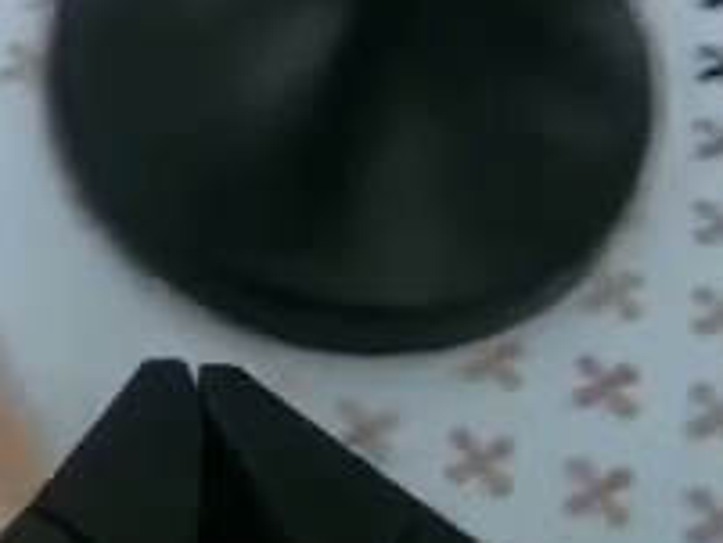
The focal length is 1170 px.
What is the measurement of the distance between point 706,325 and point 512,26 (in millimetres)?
37

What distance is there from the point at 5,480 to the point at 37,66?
0.158 m

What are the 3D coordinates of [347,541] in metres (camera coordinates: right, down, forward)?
(-0.001, 0.016, 0.072)

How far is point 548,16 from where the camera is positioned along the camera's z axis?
130 millimetres

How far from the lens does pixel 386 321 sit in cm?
12.0

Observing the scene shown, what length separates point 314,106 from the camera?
11.8cm

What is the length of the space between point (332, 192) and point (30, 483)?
0.573 ft

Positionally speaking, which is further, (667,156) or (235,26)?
(667,156)

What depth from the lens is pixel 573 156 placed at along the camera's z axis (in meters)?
0.128

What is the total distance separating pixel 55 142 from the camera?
12.7cm

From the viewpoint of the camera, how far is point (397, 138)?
0.390ft

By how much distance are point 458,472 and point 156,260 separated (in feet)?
0.119

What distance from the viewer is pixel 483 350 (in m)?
0.126

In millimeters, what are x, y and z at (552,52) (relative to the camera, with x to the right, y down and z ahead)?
(19, -23, 129)

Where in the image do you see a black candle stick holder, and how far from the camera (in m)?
[354,80], 0.118 m

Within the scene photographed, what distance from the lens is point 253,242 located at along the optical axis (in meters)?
0.118

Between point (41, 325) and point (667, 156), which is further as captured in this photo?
point (667, 156)
